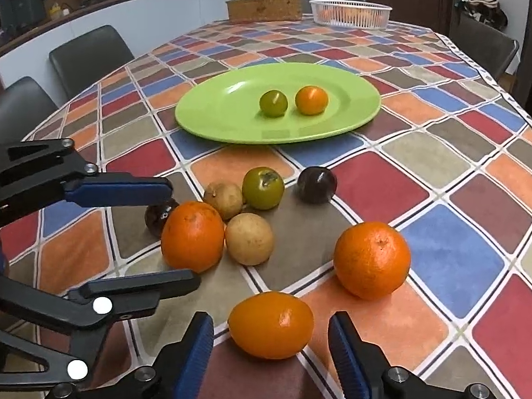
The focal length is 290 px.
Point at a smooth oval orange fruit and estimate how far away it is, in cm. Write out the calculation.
Position in the image: (272, 324)
Edge pixels: (228, 325), (313, 325)
Size in the image = 313 - 228 = 85 px
Real size ≈ 3.7 cm
Depth = focal length · real size / size in the image = 290 · 3.7 / 85 = 12.6 cm
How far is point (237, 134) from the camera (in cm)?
23.2
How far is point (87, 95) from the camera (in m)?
0.477
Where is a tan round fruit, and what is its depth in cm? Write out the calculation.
Position in the image: (249, 236)
Edge pixels: (249, 213), (249, 265)
Size in the image = 265 - 213 = 52 px
Real size ≈ 2.8 cm
Depth = focal length · real size / size in the image = 290 · 2.8 / 52 = 15.6 cm
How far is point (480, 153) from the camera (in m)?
0.229
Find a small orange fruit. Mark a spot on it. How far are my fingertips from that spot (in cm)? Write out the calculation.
Where the fingertips would meet: pixel (273, 319), depth ≈ 12.9 cm
Small orange fruit: pixel (373, 256), depth ≈ 12.9 cm
Forward = object depth - fingertip depth = 12.9 - 12.9 = 0.0 cm
Right of the fingertips ≈ 4.6 cm
Down from the fingertips ≈ -2.9 cm
Straight-line distance = √(forward² + right² + down²) = √(0.0² + 4.6² + (-2.9)²) = 5.4 cm
